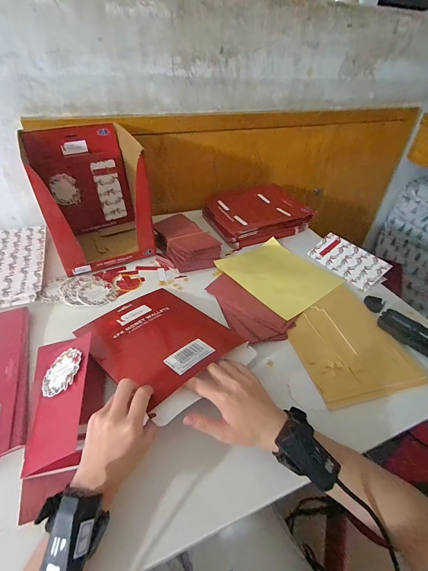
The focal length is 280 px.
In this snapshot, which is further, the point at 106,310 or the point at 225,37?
the point at 225,37

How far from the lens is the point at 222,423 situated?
0.349m

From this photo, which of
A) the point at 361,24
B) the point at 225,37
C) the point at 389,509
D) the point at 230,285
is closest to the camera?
the point at 389,509

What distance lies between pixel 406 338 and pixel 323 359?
6.72 inches

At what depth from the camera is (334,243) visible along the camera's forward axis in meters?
0.724

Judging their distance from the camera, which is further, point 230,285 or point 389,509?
point 230,285

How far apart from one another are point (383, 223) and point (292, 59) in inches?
34.60

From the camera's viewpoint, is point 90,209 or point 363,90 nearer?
point 90,209

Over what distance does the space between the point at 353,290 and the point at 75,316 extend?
58.6 centimetres

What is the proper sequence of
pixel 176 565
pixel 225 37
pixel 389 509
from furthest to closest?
pixel 225 37
pixel 176 565
pixel 389 509

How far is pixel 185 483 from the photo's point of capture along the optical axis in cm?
34.6

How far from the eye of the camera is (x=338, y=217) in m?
1.441

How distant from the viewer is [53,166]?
64.4 cm

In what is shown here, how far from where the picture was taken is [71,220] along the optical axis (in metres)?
0.713

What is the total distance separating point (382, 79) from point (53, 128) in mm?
1083

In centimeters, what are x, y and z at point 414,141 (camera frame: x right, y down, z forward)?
(87.5, -62.9, 123.4)

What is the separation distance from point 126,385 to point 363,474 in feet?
0.986

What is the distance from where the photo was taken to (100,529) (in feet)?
0.856

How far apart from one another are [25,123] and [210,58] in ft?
1.563

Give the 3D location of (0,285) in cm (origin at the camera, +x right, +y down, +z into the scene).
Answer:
(-42.3, 0.0, 56.1)

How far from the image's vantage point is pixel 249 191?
877 millimetres

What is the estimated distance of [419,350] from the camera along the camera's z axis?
50.1cm

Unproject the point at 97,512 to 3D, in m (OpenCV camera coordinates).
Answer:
(-0.106, 0.205, 0.257)
